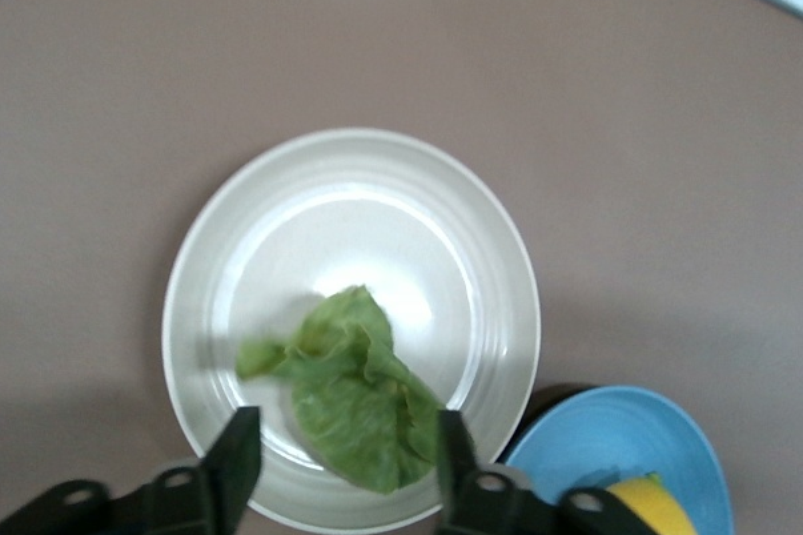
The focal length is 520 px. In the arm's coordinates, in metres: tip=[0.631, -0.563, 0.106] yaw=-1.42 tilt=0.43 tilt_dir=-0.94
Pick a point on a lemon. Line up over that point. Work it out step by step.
Lemon: pixel (645, 494)
Going straight down, the gripper lands at: (287, 402)
Offset right in the image ≈ 0.190 m
Offset up in the image ≈ -0.059 m
Image right, in the arm's axes = (cos(yaw), sin(yaw)) = (cos(-1.42), sin(-1.42)) = (0.150, -0.989)
Image up, in the arm's axes = (-sin(yaw), cos(yaw)) = (0.989, 0.150)
Move = offset right · image right + offset up · image up = 0.190 · (0.150, -0.989) + (-0.059) · (0.989, 0.150) = (-0.030, -0.197) m
Target = tip + move = (0.631, -0.563) + (-0.030, -0.197) = (0.601, -0.760) m
Length of the move = √((-0.030)² + (-0.197)²) = 0.199 m
Lined up to begin with (within 0.02 m)? 0.199 ≥ 0.02, so no
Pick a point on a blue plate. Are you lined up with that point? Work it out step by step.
Blue plate: pixel (606, 435)
Going straight down, the gripper lands at: (287, 402)
Offset right in the image ≈ 0.195 m
Offset up in the image ≈ -0.035 m
Image right, in the arm's axes = (cos(yaw), sin(yaw)) = (cos(-1.42), sin(-1.42)) = (0.150, -0.989)
Image up, in the arm's axes = (-sin(yaw), cos(yaw)) = (0.989, 0.150)
Move = offset right · image right + offset up · image up = 0.195 · (0.150, -0.989) + (-0.035) · (0.989, 0.150) = (-0.005, -0.198) m
Target = tip + move = (0.631, -0.563) + (-0.005, -0.198) = (0.626, -0.761) m
Length of the move = √((-0.005)² + (-0.198)²) = 0.198 m
Lined up (within 0.02 m)? 0.198 ≥ 0.02, so no
